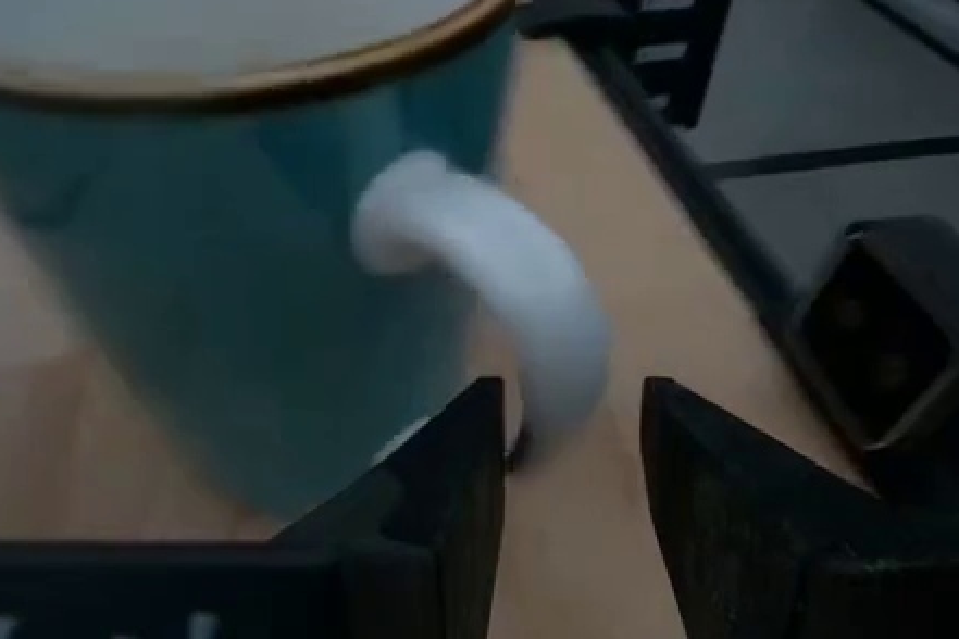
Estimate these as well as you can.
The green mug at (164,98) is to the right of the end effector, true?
nope
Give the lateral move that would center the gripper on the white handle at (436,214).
2.2 centimetres to the left
